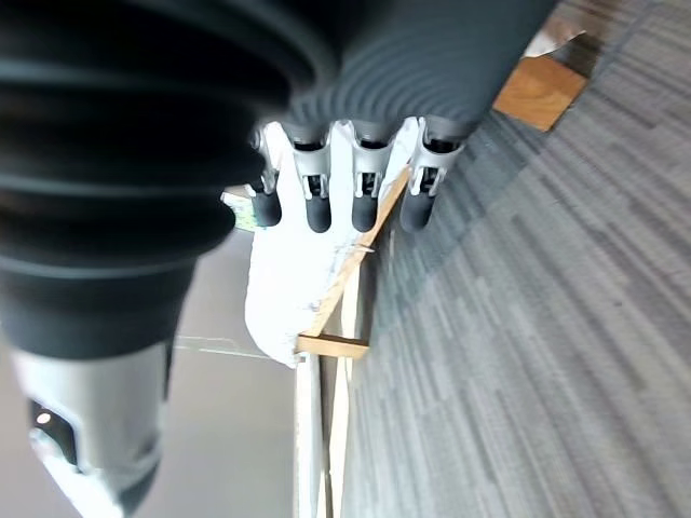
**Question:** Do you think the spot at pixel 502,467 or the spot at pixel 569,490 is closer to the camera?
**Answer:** The spot at pixel 569,490, it seems.

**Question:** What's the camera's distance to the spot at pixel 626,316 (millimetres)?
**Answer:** Looks like 599 mm.

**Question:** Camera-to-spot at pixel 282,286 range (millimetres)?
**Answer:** It's about 1169 mm away.

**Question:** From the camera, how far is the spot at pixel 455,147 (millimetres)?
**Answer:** It's 125 mm away.

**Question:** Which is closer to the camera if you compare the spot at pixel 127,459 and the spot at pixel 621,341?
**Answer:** The spot at pixel 127,459, I think.

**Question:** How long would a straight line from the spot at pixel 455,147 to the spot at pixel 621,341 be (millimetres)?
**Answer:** About 686 mm apart.

